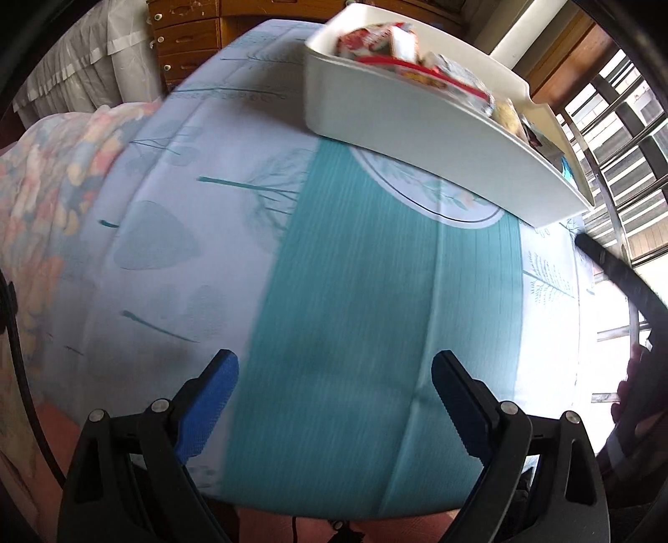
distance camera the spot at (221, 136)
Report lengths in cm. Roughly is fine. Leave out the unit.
18
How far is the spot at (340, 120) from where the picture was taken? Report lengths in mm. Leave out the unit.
176
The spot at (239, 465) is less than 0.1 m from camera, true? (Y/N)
N
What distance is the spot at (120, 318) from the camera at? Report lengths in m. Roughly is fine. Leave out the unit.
0.14
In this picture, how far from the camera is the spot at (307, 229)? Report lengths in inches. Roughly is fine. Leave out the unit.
7
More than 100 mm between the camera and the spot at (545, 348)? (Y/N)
Y
